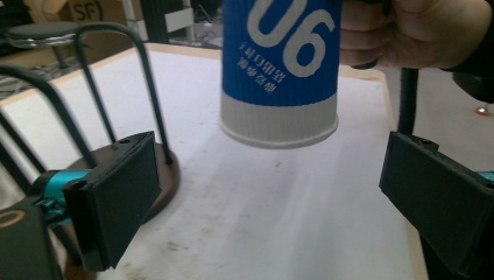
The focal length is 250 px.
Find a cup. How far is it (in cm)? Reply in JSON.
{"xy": [280, 32], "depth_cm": 11.5}
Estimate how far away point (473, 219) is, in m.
0.063
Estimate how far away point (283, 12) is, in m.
0.112
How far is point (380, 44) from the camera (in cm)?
19.3
